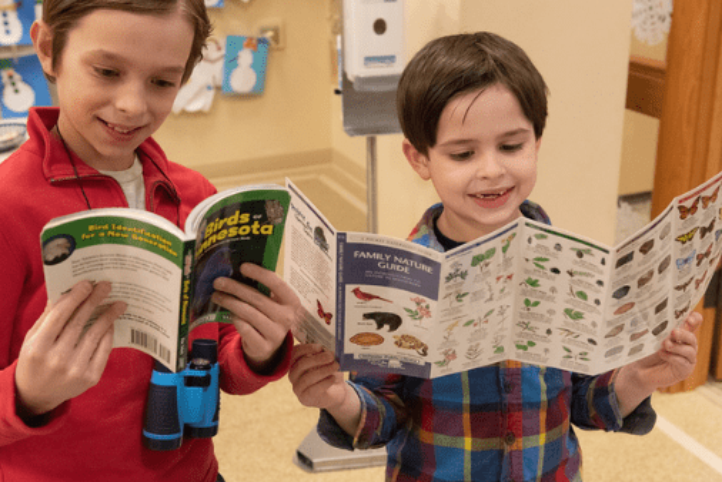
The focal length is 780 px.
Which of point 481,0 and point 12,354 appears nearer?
point 12,354

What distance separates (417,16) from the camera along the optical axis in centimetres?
241

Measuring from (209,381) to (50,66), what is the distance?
16.2 inches

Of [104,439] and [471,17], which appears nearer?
[104,439]

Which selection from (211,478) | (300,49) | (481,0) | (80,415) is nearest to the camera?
(80,415)

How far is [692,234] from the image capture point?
36.7 inches

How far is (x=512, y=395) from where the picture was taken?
1039 millimetres

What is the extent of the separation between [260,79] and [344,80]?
5.31 ft

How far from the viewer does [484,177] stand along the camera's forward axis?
98 centimetres

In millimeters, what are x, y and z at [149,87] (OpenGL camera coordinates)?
(-231, 167, -842)

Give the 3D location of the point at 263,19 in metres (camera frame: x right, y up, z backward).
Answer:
(-0.46, 1.05, -3.66)

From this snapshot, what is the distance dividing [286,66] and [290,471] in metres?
2.22

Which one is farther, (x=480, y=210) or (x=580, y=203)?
(x=580, y=203)

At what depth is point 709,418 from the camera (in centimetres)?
237

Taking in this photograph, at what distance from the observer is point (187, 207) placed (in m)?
0.98

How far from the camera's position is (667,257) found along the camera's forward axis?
0.92 metres

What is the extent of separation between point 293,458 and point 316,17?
2.31 m

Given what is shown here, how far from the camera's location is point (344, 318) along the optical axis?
0.89 meters

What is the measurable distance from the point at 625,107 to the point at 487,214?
1.68m

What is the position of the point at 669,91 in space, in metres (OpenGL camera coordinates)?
(0.88, 0.43, -2.26)

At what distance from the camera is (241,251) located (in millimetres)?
823

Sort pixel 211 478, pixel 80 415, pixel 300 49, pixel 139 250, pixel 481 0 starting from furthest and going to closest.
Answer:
pixel 300 49, pixel 481 0, pixel 211 478, pixel 80 415, pixel 139 250

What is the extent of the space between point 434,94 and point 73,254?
20.2 inches
